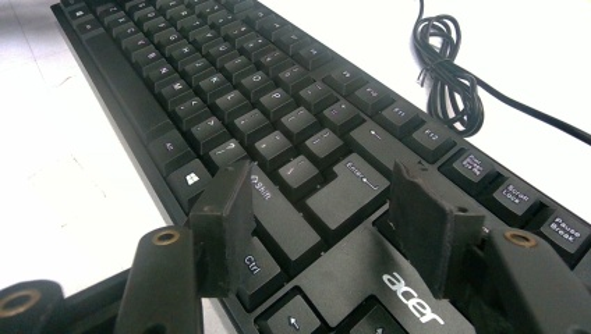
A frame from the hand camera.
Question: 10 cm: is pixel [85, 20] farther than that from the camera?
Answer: Yes

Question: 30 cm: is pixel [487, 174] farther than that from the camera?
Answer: No

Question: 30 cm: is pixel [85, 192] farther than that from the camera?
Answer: No

